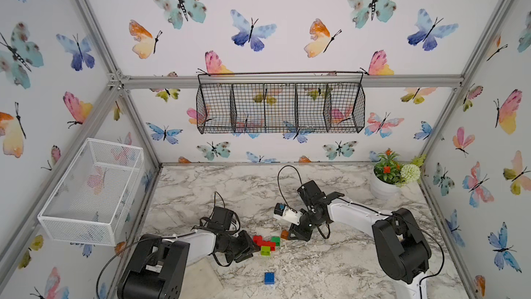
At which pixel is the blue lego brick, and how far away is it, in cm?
(270, 277), 89.1 cm
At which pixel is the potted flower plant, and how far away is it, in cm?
(388, 176), 100.7 cm
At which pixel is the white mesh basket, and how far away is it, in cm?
(97, 192), 88.5 cm
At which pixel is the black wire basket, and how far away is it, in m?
(244, 101), 0.992 m
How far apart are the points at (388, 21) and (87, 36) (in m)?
0.90
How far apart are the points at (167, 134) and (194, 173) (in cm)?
19.7
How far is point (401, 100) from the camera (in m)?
1.03
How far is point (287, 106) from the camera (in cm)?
100.3
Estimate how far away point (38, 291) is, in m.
0.67
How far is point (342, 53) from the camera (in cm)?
90.9
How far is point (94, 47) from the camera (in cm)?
84.9
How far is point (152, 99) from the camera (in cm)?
102.4
